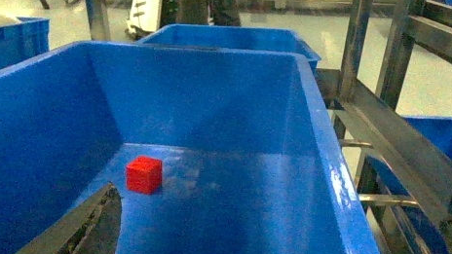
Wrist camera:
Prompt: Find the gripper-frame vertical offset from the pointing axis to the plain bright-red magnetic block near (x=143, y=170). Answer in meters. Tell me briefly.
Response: The gripper should go 0.254m down.

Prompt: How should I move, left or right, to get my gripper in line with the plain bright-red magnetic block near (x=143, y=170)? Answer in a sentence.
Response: To bring the tool in line with the plain bright-red magnetic block near (x=143, y=170), nudge it left.

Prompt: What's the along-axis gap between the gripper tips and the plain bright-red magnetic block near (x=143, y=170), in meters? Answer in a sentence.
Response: Along where the gripper points, the separation between its tips and the plain bright-red magnetic block near (x=143, y=170) is 0.324m.

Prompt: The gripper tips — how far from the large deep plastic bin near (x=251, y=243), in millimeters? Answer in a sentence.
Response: Measured from the fingertips, the large deep plastic bin near (x=251, y=243) is 369mm away.

